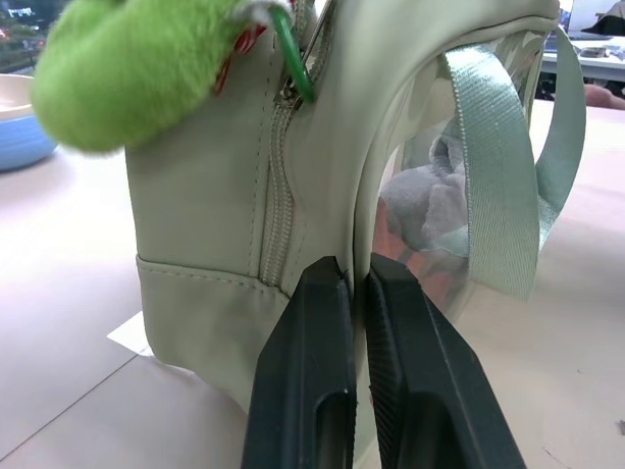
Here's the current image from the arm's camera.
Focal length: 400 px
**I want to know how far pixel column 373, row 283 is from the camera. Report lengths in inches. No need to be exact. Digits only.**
3

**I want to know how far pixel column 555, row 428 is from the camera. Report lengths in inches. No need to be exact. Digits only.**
6

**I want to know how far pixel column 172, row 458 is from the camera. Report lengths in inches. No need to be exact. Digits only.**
6

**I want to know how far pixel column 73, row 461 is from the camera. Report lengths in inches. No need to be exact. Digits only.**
7

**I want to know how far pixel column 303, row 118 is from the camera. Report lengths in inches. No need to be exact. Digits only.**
4

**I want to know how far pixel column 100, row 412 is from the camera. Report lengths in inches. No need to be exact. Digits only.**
7

